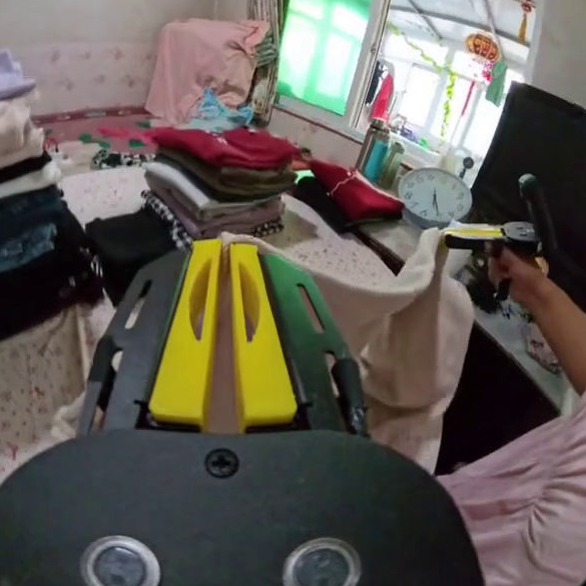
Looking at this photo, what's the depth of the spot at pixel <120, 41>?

153.8 cm or so.

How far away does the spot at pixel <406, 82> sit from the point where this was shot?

I'd estimate 377.6 cm.

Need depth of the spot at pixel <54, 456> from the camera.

The camera is 4.0 cm from the spot at pixel <54, 456>.

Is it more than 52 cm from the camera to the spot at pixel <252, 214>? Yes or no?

Yes.

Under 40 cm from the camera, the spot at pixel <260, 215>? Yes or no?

No.

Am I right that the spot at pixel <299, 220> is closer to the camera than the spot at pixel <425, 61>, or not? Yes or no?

Yes.

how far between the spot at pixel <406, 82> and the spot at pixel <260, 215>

My estimate is 481.4 cm.

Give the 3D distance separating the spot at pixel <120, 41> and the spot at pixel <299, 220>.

Approximately 255.8 cm.

